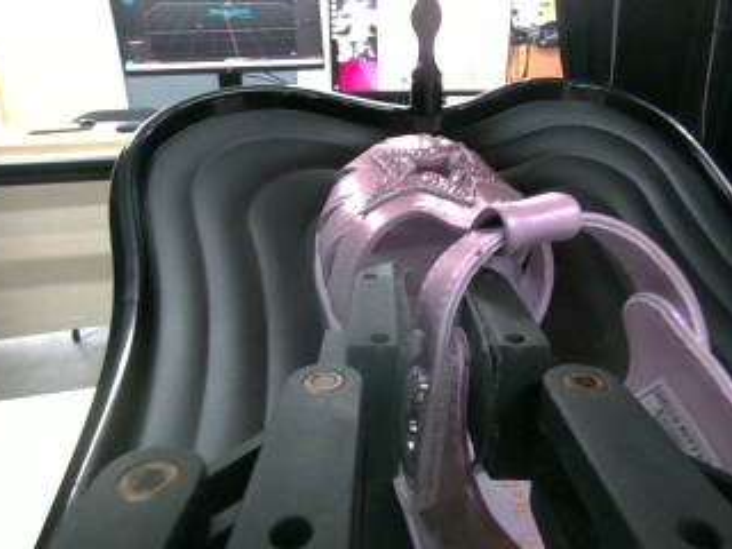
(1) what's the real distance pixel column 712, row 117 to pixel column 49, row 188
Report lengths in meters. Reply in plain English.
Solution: They're about 1.62 m apart.
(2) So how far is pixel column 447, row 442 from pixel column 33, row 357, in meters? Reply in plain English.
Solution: Somewhere around 1.93 m.
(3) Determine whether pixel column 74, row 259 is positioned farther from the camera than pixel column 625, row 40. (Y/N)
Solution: N
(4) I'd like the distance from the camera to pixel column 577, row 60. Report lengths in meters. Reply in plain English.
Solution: 2.01 m.
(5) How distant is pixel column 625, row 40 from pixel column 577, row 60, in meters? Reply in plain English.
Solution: Best guess: 0.77 m.
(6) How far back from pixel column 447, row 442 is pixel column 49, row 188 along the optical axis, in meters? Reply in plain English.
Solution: 0.96 m, approximately.
